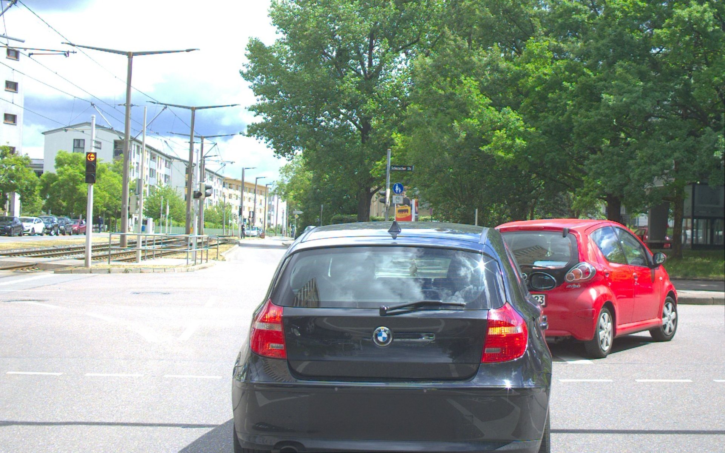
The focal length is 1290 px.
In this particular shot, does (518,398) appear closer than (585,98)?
Yes

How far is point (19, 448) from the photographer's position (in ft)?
26.4

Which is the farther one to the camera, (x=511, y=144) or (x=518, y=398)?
(x=511, y=144)

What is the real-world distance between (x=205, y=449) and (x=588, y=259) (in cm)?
605

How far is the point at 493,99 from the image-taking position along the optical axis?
44609mm

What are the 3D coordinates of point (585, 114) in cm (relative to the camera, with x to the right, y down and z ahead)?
(736, -348, 4231)

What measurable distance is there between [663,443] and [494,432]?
8.77 feet

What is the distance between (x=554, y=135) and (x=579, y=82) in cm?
317

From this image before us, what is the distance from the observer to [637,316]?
45.6 feet

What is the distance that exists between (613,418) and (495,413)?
3533 mm

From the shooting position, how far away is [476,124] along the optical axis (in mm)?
45066

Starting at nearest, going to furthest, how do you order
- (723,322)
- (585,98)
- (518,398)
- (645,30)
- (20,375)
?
1. (518,398)
2. (20,375)
3. (723,322)
4. (645,30)
5. (585,98)

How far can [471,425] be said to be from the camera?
627cm

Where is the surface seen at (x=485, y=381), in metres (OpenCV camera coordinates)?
(0.60, 0.76, 6.20)

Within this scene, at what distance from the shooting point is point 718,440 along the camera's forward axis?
8613mm

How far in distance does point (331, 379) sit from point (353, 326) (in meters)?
0.28

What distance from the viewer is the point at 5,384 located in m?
10.9

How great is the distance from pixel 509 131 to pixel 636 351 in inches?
1194

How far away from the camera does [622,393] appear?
10.9 metres

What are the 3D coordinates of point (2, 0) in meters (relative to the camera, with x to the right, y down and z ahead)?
(-9.21, -5.67, 33.32)

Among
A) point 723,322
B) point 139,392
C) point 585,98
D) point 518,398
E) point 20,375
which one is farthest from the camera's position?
point 585,98

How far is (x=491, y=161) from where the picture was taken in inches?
2023

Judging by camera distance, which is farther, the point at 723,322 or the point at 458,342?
the point at 723,322
